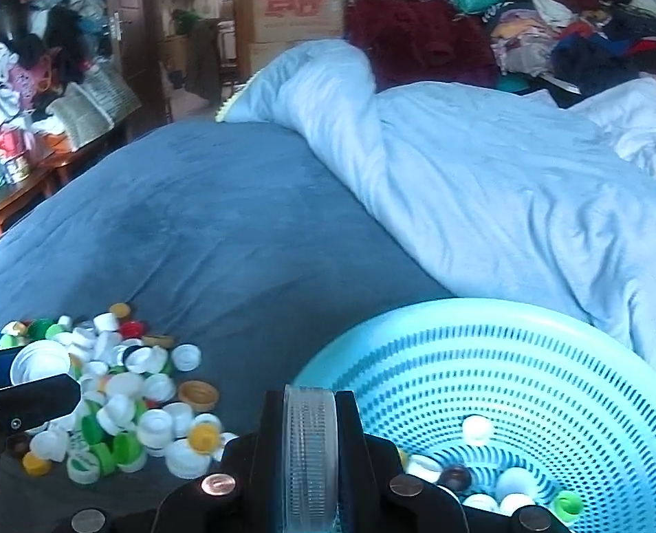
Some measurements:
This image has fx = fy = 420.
Is pixel (267, 209) more in the foreground than pixel (44, 410)? Answer: No
Give an estimate of the distance between pixel (391, 73) and pixel (329, 483). Answer: 158.4 cm
Quick one: depth of pixel (329, 483)? Answer: About 8.8 cm from the camera.
camera distance: pixel (391, 73) less than pixel (432, 439)? Answer: No
Judging from the image, how far is pixel (44, 410) from pixel (432, 439)? Answer: Best guess: 33.9 cm.
What's the as-the-crow-flies distance from pixel (340, 194) to pixel (197, 334)? Answer: It comes to 46.5 cm.
